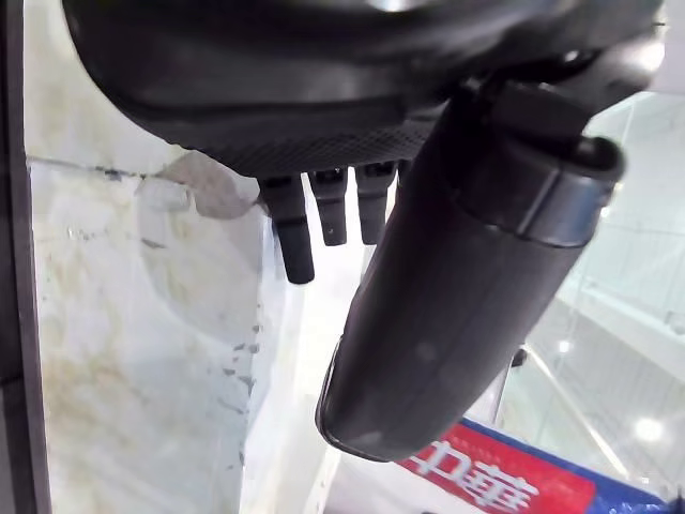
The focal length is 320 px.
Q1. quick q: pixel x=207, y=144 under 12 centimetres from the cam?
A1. Yes

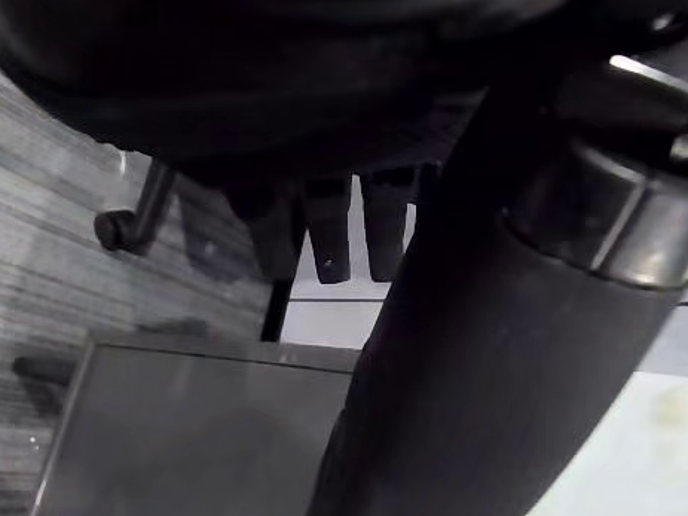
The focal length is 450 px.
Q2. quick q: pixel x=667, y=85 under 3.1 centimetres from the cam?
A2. No

